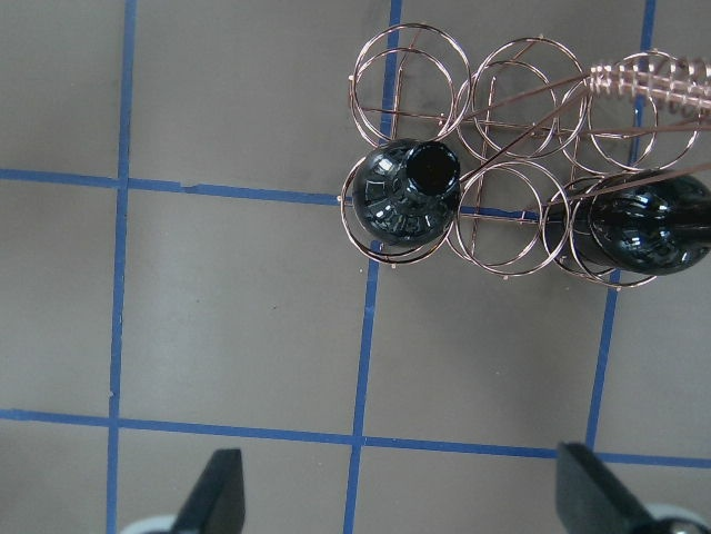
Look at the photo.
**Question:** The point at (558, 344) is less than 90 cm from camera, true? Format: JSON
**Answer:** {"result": true}

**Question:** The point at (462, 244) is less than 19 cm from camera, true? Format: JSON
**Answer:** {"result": false}

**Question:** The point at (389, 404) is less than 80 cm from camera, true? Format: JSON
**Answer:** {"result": true}

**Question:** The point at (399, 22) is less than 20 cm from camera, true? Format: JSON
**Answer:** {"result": false}

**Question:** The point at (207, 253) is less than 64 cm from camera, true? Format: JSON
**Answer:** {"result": true}

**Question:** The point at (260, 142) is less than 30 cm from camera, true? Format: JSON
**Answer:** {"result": false}

